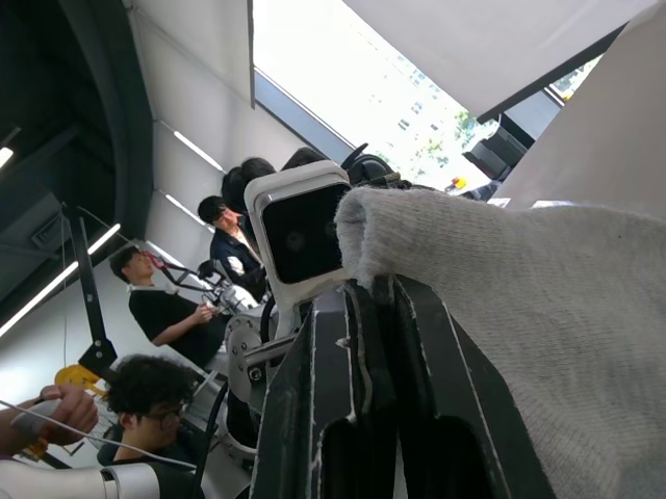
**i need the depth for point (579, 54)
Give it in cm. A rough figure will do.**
The camera is 93 cm from point (579, 54).

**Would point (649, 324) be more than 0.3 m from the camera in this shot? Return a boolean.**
false

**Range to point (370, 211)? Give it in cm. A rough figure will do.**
Estimated at 10 cm.

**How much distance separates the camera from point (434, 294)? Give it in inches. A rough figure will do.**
Looks like 3 in.

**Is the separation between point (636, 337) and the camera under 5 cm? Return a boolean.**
false

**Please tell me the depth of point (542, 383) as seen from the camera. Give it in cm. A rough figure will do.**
About 10 cm.

